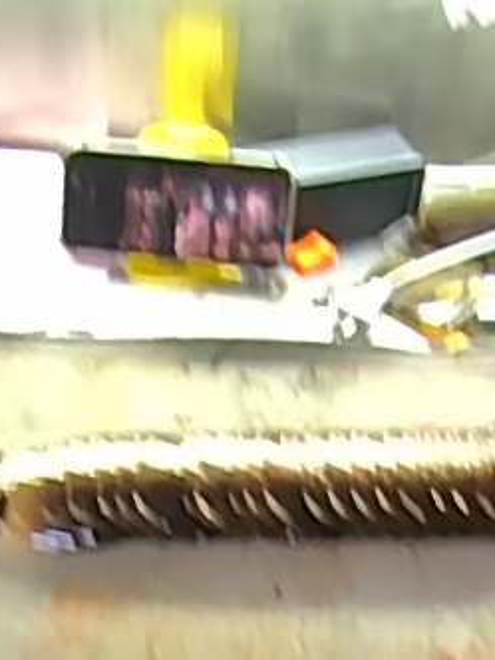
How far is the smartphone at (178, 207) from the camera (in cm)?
73.4
